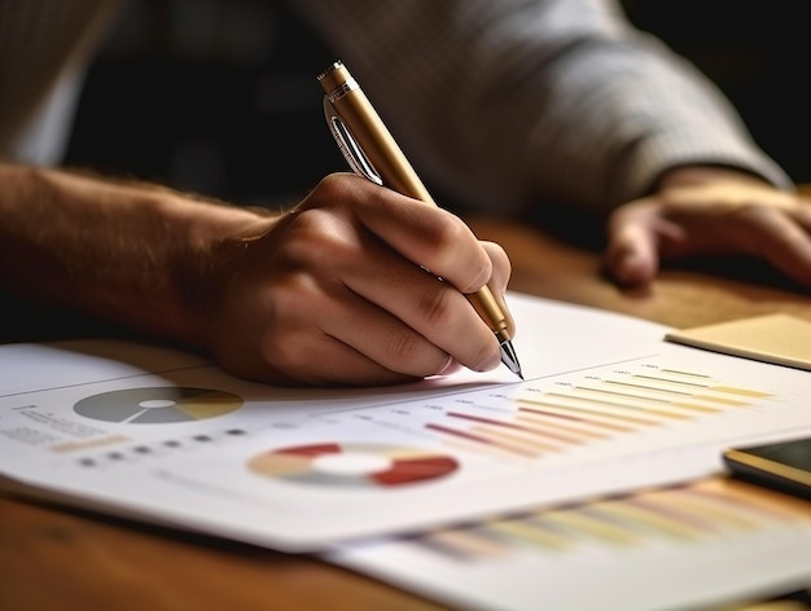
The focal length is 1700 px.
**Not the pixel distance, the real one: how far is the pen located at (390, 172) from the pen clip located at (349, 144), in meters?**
The distance of the pen located at (390, 172) from the pen clip located at (349, 144) is about 0.023m.

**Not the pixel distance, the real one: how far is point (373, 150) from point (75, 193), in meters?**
The distance of point (373, 150) from point (75, 193) is about 0.195m.

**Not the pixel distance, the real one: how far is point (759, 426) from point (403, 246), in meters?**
The distance of point (759, 426) from point (403, 246) is about 0.137m.

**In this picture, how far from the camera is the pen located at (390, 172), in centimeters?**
The pen located at (390, 172) sits 61.4cm from the camera.

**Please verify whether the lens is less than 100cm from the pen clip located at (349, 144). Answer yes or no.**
Yes.

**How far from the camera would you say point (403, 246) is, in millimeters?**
Along the camera's viewing axis, point (403, 246) is 593mm out.

